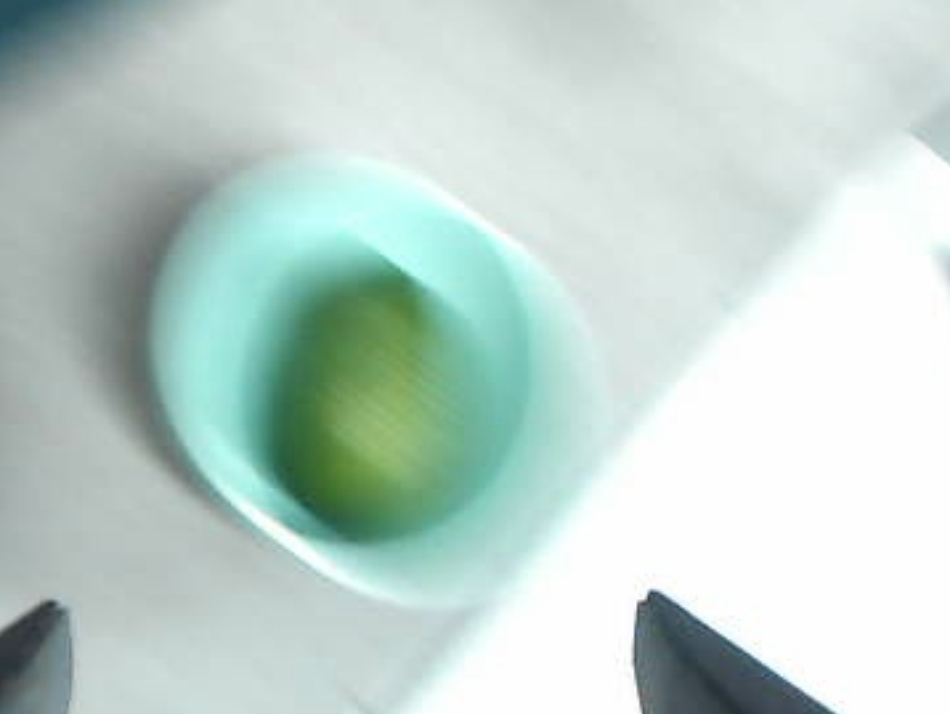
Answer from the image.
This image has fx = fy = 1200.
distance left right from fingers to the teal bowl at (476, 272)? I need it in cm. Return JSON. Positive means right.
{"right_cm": 3.7}

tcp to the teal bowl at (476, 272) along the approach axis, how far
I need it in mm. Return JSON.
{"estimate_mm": 261}

